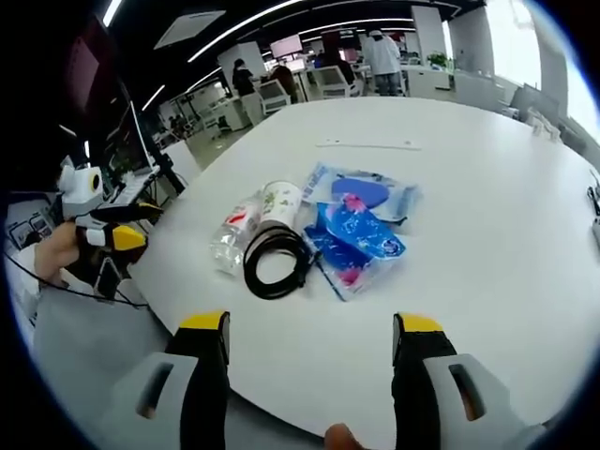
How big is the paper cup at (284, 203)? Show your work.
Actual size ≈ 6.2 cm
Edges: (262, 200), (299, 206)
Apparent size = √((299 − 262)² + (206 − 200)²) = 37 px
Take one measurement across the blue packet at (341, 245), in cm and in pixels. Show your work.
Actual size ≈ 10.3 cm
Edges: (319, 261), (377, 219)
Apparent size = √((377 − 319)² + (261 − 219)²) = 72 px
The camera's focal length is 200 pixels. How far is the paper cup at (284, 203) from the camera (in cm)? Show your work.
Distance from the camera = focal length × actual size / apparent size = 200 × 6.2 / 37 = 33.5 cm
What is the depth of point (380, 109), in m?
0.660
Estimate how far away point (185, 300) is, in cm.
29.3
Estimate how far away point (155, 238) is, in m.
0.471
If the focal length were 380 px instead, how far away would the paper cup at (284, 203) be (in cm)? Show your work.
Distance from the camera = focal length × actual size / apparent size = 380 × 6.2 / 37 = 63.7 cm
